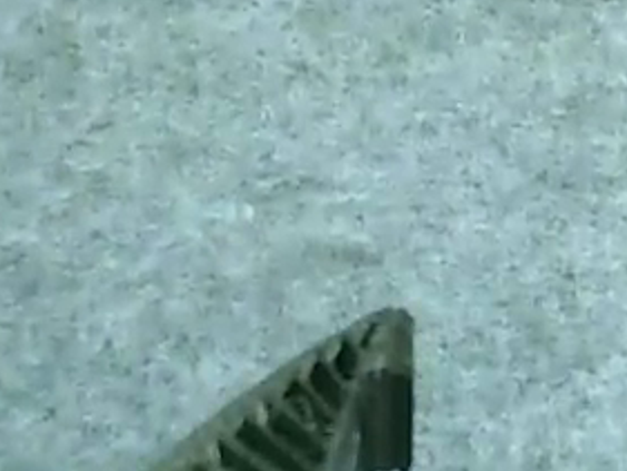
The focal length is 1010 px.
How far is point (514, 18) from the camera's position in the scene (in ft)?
0.676

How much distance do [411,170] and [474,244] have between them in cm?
1.9

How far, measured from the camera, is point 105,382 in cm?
18.4

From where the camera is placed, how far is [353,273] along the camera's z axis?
18.8cm

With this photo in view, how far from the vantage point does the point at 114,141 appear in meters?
0.200

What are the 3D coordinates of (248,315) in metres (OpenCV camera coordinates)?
(-0.011, 0.014, 0.187)

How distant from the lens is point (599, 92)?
0.651 feet

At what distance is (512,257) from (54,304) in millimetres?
82

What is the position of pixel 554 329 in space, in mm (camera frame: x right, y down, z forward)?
(44, 17, 183)

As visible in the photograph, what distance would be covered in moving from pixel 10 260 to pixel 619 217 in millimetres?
113

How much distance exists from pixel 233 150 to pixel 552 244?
64mm

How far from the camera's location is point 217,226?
193mm

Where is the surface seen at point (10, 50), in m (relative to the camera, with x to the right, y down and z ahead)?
(-0.059, -0.037, 0.207)

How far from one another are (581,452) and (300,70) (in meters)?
0.090

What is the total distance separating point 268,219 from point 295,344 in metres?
0.024

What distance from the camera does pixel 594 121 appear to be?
196 mm

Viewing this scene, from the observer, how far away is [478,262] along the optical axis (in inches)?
7.41

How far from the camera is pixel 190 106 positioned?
0.661 feet
